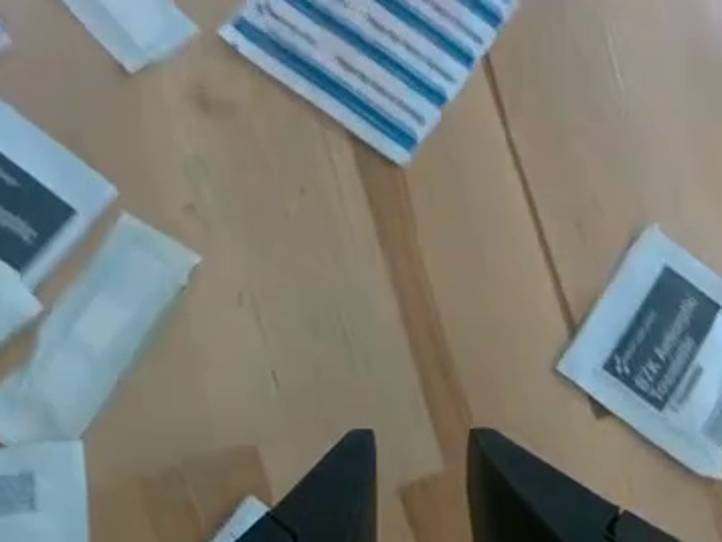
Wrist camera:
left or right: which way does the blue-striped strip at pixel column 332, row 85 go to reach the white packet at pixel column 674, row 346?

right

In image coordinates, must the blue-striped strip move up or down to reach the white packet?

down

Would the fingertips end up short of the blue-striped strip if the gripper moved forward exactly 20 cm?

nope

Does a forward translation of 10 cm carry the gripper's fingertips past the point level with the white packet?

yep

